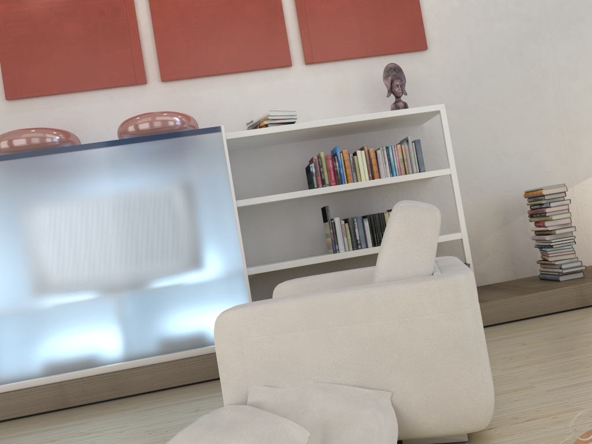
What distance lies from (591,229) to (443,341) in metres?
3.28

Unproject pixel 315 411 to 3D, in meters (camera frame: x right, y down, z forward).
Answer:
(0.06, 0.61, 1.65)

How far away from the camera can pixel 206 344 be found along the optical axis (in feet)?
10.4

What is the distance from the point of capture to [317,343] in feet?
5.67

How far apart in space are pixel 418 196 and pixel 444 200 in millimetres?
218

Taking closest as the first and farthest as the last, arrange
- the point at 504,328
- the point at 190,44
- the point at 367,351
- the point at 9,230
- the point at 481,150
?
the point at 367,351
the point at 9,230
the point at 504,328
the point at 190,44
the point at 481,150

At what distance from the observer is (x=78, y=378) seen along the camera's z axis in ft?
10.0

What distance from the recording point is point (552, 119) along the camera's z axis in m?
4.26

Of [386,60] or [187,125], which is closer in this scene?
[187,125]

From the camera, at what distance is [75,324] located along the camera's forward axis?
10.1ft

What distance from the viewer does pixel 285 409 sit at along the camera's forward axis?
1.71 m

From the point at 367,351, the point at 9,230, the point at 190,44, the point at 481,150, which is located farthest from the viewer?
the point at 481,150

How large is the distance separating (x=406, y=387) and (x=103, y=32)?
11.2 feet

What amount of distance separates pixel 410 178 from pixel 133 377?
2232mm

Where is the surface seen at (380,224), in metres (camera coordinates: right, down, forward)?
(0.60, 0.01, 3.63)

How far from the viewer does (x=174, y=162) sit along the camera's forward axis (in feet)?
10.5

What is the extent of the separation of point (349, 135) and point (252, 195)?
903mm

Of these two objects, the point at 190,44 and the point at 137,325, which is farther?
the point at 190,44

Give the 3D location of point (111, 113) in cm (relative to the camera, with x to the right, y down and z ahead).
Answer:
(-138, -81, 383)

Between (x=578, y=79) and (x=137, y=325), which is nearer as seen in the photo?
(x=137, y=325)

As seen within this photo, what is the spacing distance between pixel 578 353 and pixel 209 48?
3.16m

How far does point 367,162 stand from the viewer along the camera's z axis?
3.66 meters

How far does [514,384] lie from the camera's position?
2.23 m
